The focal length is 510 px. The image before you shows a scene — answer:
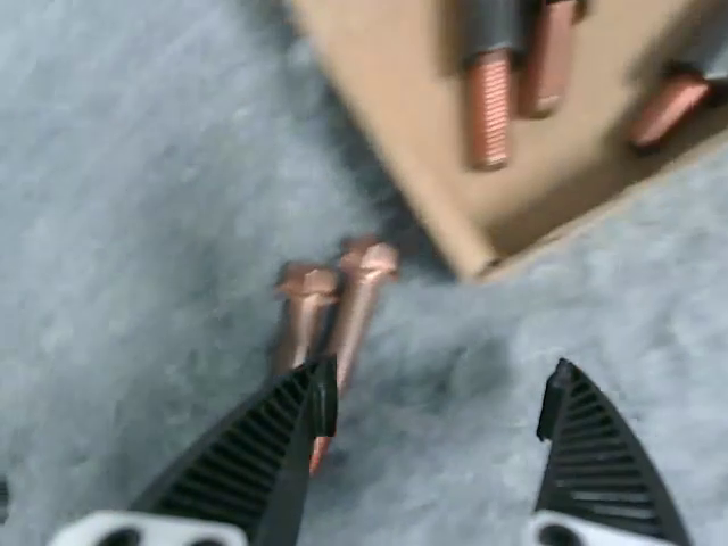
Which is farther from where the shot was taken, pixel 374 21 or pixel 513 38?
pixel 374 21

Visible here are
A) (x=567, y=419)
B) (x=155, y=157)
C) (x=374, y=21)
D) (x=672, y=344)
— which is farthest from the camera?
(x=155, y=157)

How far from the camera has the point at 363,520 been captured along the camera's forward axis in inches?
5.79

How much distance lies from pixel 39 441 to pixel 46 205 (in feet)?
0.280

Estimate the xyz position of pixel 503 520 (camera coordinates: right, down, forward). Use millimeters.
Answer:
(34, 66, 137)

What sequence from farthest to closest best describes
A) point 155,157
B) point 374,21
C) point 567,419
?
point 155,157
point 374,21
point 567,419

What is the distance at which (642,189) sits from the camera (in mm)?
103

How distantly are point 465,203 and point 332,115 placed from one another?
0.051 meters

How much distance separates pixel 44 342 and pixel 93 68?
0.333 ft

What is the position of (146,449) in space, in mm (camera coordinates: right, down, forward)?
(-76, 58, 169)

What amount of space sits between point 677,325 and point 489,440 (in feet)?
0.185

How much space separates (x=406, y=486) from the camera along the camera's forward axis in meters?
0.144

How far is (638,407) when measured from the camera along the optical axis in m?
0.130

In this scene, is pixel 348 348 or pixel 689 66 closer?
pixel 689 66

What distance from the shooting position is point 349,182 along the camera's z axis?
0.514ft

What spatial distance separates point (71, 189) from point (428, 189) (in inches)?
5.72

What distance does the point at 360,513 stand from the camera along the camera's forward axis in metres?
0.148

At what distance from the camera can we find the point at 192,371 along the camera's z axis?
16.6 cm

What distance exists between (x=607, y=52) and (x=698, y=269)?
0.061m

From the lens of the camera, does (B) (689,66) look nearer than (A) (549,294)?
Yes

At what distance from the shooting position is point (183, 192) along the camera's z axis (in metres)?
0.173

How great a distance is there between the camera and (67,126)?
0.624 ft

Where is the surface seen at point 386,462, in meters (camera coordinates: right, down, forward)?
(0.003, 0.054, 0.147)
